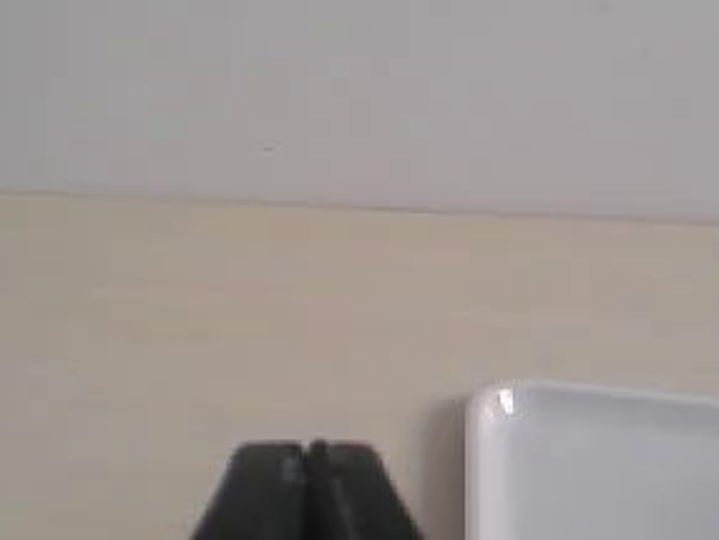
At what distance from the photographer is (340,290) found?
612mm

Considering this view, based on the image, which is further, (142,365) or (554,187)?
(554,187)

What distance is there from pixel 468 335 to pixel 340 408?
0.089 metres

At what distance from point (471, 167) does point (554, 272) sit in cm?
8.3

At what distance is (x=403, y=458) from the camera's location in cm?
49.1

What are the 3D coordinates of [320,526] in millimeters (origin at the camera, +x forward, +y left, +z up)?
(99, 3, -20)

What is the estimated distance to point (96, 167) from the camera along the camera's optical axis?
0.683 m

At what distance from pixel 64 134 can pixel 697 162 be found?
349mm

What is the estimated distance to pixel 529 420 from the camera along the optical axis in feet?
1.692

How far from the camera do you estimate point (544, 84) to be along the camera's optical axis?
664 millimetres

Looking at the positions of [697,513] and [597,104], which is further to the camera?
[597,104]

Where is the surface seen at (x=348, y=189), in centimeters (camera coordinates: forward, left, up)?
(69.4, 0.6, 4.5)

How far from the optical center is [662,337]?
589 millimetres

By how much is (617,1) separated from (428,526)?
1.037 ft

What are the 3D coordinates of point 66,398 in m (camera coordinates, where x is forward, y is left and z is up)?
(0.513, 0.122, -0.053)

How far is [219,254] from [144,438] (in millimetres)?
165

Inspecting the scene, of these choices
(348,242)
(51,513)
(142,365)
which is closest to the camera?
(51,513)

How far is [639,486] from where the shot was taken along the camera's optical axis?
1.586 feet

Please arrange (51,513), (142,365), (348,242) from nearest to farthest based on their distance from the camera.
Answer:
(51,513)
(142,365)
(348,242)

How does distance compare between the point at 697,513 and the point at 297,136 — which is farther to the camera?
the point at 297,136

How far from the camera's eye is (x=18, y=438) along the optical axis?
0.486 m

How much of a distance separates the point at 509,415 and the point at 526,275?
138 mm

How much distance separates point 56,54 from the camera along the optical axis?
0.648 meters
